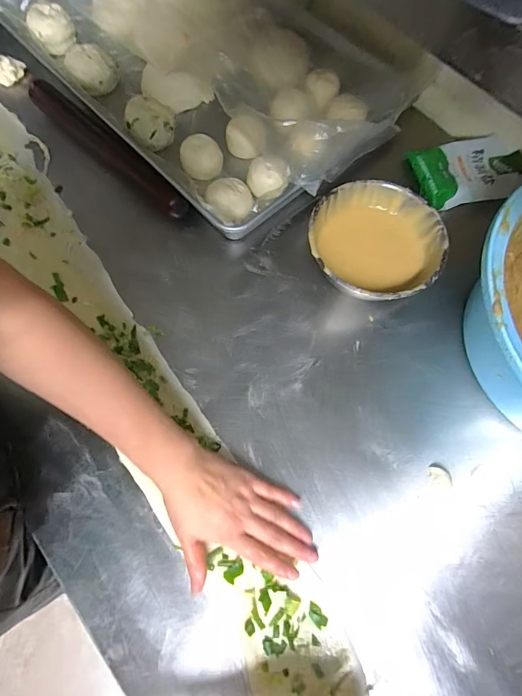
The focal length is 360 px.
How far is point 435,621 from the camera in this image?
1.216 feet

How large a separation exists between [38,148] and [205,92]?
28.0 cm

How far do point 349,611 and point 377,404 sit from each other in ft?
0.721

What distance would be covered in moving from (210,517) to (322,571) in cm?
13.6

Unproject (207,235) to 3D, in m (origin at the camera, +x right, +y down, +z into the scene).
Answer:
(-0.076, -0.159, 0.511)

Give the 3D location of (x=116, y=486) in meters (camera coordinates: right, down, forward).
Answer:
(-0.161, 0.154, 0.402)

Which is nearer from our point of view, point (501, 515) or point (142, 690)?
point (142, 690)

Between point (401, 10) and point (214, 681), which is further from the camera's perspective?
point (214, 681)

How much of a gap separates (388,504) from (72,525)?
0.346 m

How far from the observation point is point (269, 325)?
18.57 inches

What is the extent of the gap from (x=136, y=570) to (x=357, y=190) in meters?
0.514

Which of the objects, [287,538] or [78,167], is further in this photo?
[78,167]

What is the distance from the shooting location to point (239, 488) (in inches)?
14.75

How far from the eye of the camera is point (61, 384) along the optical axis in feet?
0.941

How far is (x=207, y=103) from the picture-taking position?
59.9 centimetres

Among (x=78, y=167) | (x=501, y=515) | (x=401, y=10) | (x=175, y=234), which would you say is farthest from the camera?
(x=78, y=167)

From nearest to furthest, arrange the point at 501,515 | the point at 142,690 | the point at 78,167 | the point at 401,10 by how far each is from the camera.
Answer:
the point at 401,10, the point at 142,690, the point at 501,515, the point at 78,167

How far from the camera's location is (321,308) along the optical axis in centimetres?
48.1

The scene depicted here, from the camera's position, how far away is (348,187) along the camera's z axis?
464 millimetres

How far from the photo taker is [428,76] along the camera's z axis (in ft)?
1.770

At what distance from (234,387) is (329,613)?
0.839ft

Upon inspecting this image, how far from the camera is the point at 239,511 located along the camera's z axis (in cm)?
36.4

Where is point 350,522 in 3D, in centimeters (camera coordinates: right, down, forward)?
(9.9, 19.2, 39.8)
